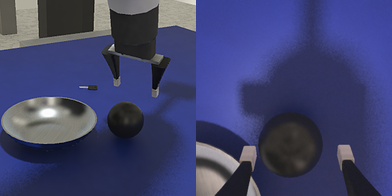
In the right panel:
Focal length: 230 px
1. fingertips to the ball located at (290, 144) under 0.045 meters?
Yep
